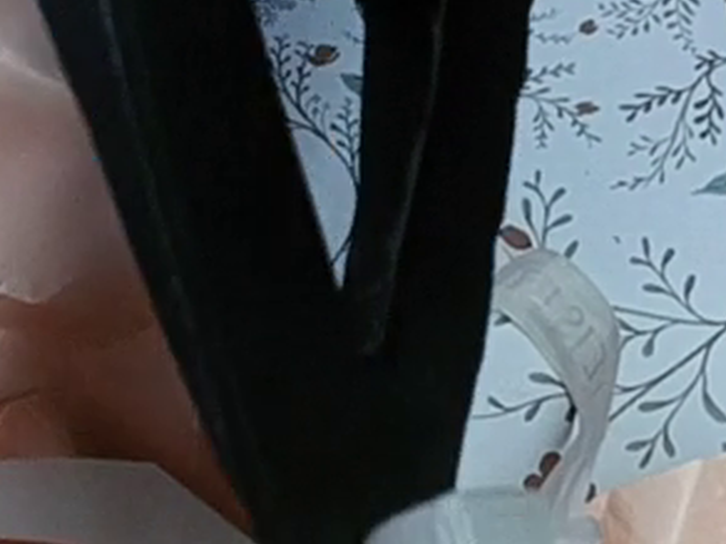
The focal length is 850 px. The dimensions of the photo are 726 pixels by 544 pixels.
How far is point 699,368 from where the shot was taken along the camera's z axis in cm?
22.4

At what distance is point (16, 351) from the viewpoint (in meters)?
0.16

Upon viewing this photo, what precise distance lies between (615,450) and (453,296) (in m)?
0.16

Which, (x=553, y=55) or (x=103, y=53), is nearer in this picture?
(x=103, y=53)

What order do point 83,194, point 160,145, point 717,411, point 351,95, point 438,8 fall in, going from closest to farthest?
point 160,145 < point 438,8 < point 83,194 < point 717,411 < point 351,95

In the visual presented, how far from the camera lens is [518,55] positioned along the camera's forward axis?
85 mm

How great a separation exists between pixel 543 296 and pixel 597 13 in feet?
0.44

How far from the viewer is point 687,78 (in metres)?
0.28

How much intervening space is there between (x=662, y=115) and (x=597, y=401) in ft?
0.37

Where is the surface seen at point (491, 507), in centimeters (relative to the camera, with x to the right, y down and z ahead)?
(1.0, 1.9, 6.5)

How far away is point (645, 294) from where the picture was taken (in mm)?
239

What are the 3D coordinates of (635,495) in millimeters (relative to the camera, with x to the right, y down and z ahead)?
(51, 44, 155)

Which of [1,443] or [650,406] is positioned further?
[650,406]

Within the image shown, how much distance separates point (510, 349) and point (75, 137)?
5.34 inches

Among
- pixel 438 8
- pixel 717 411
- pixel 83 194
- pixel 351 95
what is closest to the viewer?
pixel 438 8

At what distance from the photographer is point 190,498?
0.468ft

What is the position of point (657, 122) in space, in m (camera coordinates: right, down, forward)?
(0.101, -0.050, 0.275)

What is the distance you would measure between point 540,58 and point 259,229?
10.33 inches

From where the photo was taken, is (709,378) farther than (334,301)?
Yes

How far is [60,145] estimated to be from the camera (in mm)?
149

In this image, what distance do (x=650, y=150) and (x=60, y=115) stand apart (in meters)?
0.19

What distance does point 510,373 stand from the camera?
23.2 centimetres

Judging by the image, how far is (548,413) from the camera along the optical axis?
22.3cm
